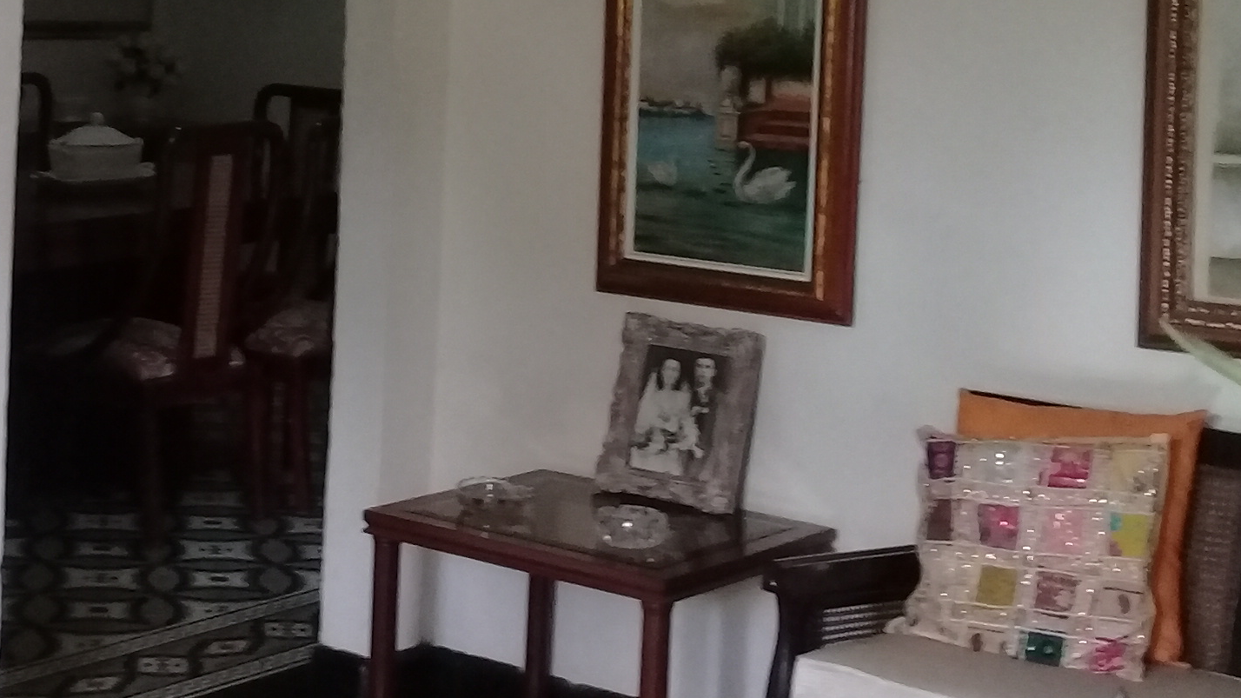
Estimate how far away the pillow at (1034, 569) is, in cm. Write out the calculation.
Edges: (917, 554), (1153, 554)
Actual size: about 37.2 cm
Apparent size = 1153 - 917 = 236 px
Focal length: about 2540 px
Depth = focal length * actual size / apparent size = 2540 * 37.2 / 236 = 400.4 cm
